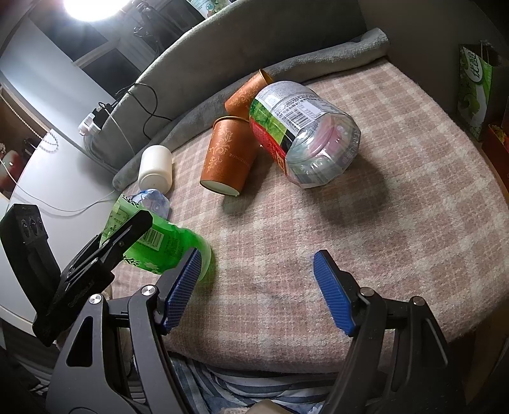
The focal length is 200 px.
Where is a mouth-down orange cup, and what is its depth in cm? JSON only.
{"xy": [232, 153], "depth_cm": 21.9}
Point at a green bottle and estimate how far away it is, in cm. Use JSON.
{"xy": [161, 247], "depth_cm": 16.4}
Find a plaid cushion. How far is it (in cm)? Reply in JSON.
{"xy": [416, 217], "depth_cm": 12.4}
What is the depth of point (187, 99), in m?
0.382
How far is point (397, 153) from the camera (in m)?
0.157
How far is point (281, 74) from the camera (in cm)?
28.7
